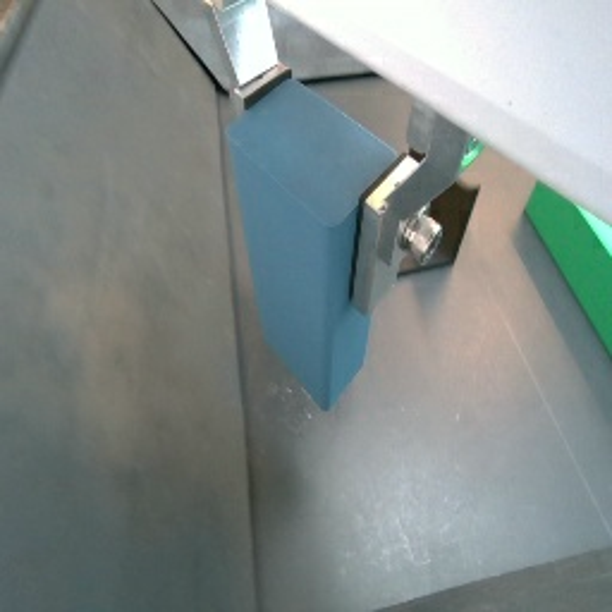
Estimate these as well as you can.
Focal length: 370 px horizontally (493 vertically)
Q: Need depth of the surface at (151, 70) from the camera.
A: approx. 428 mm
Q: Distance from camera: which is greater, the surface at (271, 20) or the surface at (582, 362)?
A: the surface at (271, 20)
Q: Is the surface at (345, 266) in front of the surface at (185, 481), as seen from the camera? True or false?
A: true
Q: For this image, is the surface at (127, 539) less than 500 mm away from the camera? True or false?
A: true
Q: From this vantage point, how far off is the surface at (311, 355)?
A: approx. 159 mm
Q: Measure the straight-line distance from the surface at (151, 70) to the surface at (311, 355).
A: approx. 390 mm
